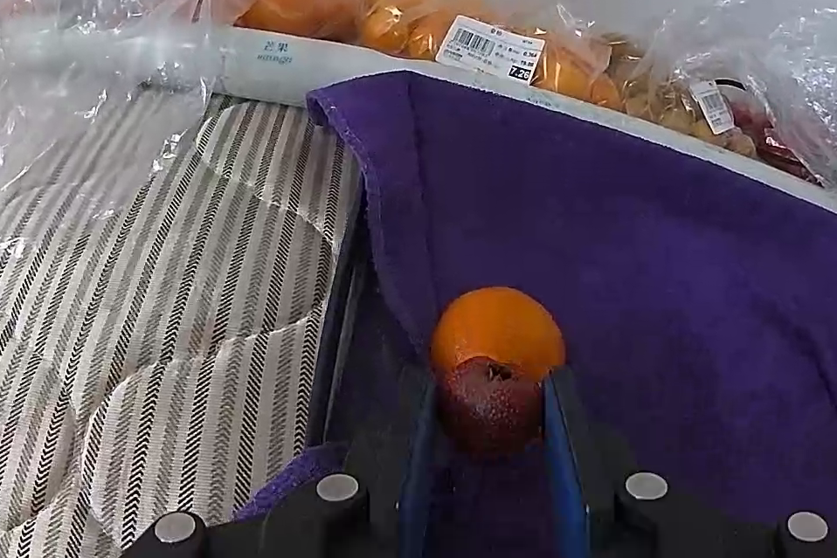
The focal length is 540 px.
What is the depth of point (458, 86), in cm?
23.3
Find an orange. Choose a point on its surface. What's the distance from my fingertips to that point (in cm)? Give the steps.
Where the fingertips would meet: pixel (488, 383), depth ≈ 13.1 cm
Orange: pixel (504, 326), depth ≈ 14.8 cm
Forward = object depth - fingertip depth = 14.8 - 13.1 = 1.7 cm
Right of the fingertips ≈ 0.4 cm
Down from the fingertips ≈ -1.2 cm
Straight-line distance = √(forward² + right² + down²) = √(1.7² + 0.4² + (-1.2)²) = 2.1 cm
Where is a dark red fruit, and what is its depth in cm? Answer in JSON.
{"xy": [489, 408], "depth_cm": 10.9}
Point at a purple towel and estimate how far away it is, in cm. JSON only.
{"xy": [732, 321], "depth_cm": 22.9}
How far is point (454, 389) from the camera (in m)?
0.113
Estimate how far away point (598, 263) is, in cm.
22.8
